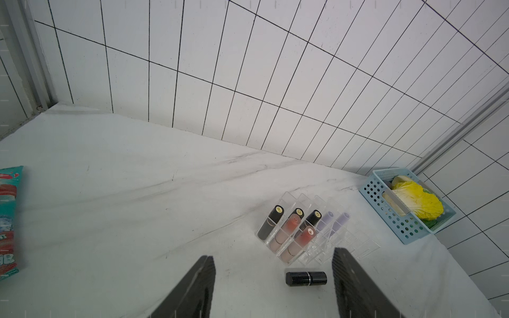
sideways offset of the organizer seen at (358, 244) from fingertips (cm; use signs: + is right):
+23
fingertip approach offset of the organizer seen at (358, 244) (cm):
24
